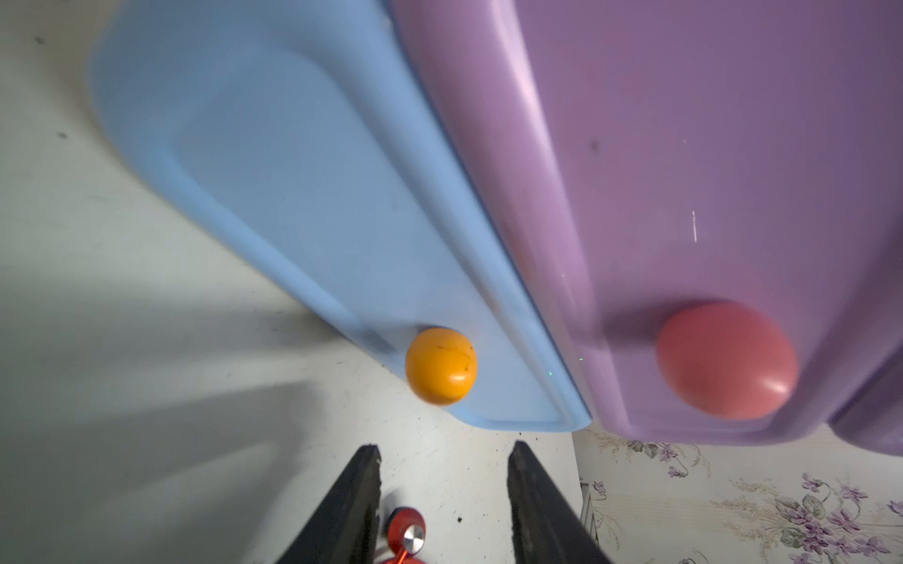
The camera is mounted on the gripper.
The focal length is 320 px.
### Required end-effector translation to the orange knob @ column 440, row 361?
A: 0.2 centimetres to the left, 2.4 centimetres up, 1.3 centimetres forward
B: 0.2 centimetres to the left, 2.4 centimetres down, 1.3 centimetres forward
A: 0.2 centimetres to the left, 2.4 centimetres up, 1.3 centimetres forward

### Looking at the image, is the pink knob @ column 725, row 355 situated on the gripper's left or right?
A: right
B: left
A: right

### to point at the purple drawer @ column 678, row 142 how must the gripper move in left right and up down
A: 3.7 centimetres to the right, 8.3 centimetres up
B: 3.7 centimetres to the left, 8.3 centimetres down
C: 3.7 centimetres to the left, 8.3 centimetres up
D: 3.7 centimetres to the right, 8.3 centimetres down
A: 3.7 centimetres to the right, 8.3 centimetres up

